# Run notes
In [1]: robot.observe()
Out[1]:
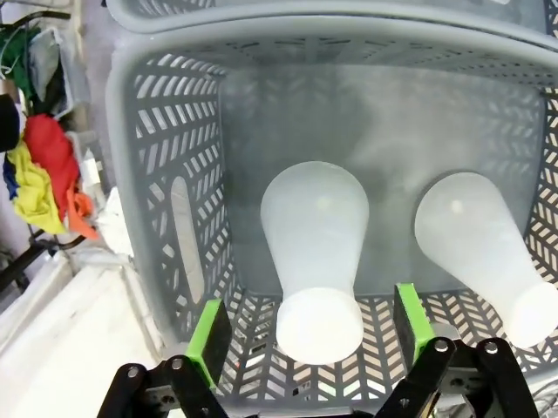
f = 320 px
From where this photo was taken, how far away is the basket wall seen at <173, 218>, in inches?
6.6
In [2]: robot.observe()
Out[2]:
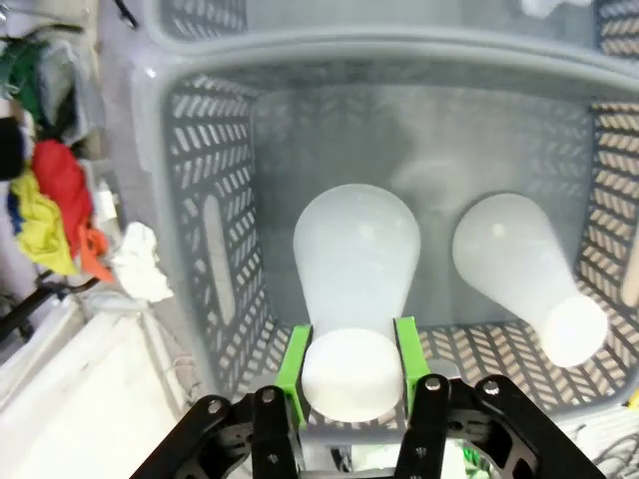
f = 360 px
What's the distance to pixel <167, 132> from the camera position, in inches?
5.9
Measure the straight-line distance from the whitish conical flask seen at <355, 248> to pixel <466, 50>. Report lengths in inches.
4.1
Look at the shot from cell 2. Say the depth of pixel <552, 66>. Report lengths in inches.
4.8
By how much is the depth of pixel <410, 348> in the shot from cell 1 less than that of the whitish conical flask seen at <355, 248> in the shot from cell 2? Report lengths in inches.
2.9
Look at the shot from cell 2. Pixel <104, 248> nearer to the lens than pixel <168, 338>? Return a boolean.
True
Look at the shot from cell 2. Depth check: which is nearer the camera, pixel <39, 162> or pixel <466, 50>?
pixel <466, 50>
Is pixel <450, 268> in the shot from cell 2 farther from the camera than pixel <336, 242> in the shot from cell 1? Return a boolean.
True
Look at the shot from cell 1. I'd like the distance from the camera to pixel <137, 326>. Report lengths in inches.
57.3
